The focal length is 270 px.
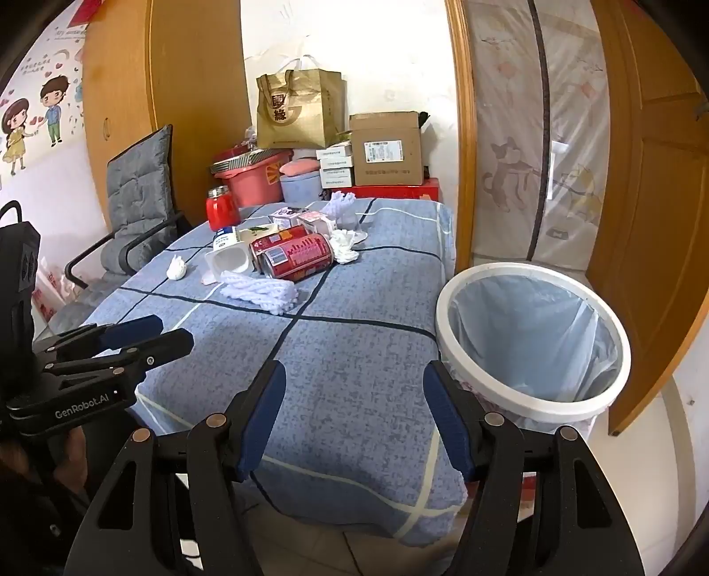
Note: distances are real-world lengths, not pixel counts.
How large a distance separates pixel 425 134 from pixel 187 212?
0.960 m

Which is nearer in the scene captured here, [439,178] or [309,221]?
[309,221]

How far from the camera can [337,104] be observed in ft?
2.781

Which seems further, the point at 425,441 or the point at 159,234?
the point at 159,234

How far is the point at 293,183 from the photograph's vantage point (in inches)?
38.18

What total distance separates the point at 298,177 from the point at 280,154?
0.617ft

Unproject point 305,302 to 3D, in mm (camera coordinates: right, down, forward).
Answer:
(-55, 5, 314)

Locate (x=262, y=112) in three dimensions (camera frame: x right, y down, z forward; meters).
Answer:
(-0.332, -0.688, 0.803)

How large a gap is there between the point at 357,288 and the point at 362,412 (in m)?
0.168

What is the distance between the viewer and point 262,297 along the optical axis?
30.0 cm

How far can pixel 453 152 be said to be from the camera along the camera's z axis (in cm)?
90.1

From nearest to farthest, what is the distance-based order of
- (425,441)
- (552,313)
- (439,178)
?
(425,441) → (552,313) → (439,178)

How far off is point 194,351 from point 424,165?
1.029 metres

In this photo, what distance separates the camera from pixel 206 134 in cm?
84.3

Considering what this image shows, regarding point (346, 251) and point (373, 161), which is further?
point (373, 161)

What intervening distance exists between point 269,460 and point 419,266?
0.285 metres

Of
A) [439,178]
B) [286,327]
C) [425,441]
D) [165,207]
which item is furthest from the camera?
[439,178]

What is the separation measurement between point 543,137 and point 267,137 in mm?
1243

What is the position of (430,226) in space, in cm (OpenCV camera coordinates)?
(14.3, -13.3, 47.9)

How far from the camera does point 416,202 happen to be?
574mm

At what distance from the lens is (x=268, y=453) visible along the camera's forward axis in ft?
0.603

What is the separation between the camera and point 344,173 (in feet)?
2.999

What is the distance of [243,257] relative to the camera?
372 mm
